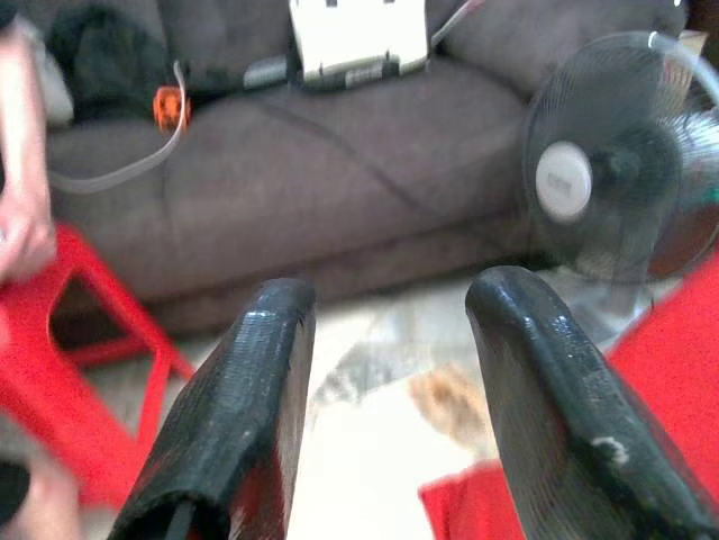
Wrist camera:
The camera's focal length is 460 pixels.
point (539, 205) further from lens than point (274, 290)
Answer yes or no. Yes
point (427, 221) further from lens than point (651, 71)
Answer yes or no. Yes
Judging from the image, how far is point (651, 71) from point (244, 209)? Close to 61 cm.
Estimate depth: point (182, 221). About 77 cm from the camera.
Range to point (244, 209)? 78 cm from the camera.
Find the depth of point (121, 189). Depth: 78 cm.
